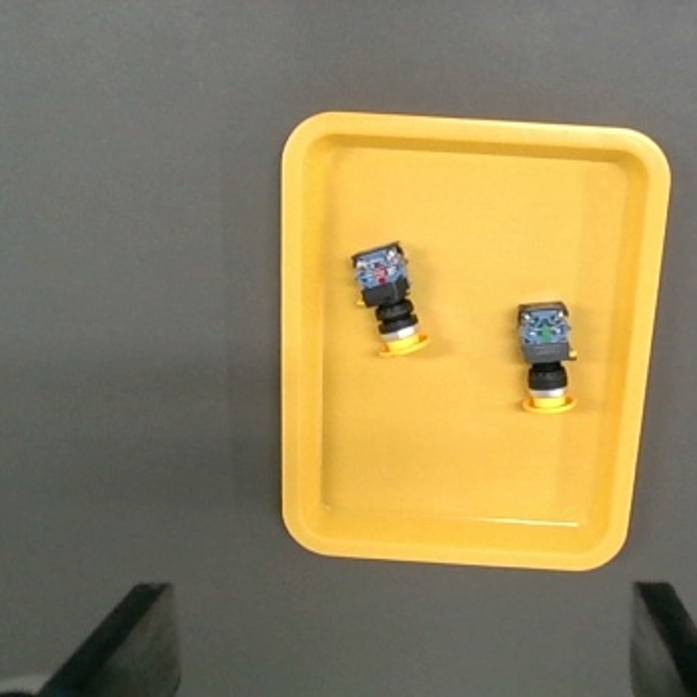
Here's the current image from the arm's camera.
From this photo, how wide is the yellow tray at (x=415, y=455) (meters)? Answer: approximately 0.264 m
